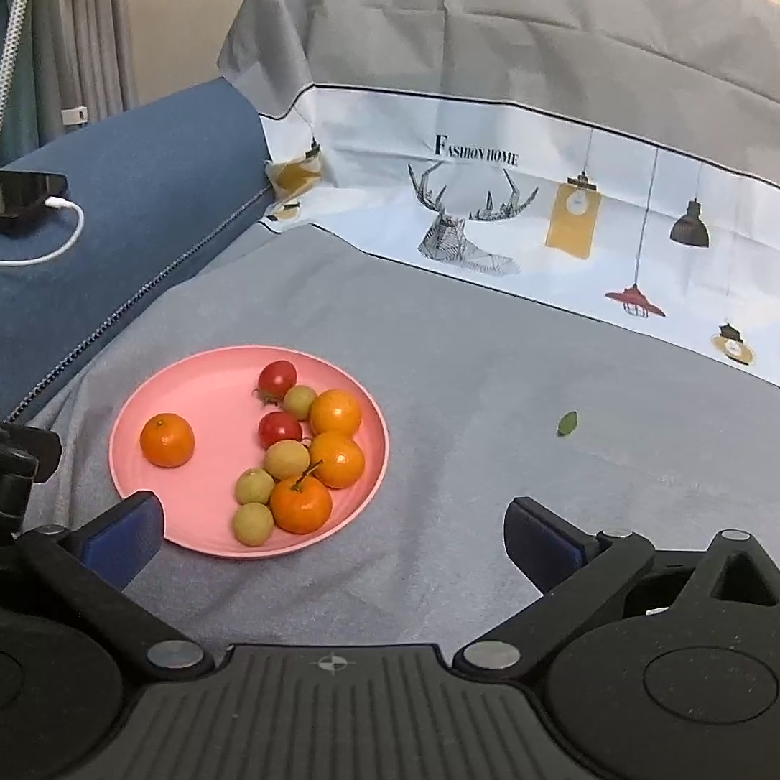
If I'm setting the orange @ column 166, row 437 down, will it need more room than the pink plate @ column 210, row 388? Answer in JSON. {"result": "no"}
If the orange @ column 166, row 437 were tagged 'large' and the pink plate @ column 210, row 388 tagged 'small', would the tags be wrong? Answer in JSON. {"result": "yes"}
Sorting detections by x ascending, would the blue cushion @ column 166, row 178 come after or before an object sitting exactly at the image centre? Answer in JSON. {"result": "before"}
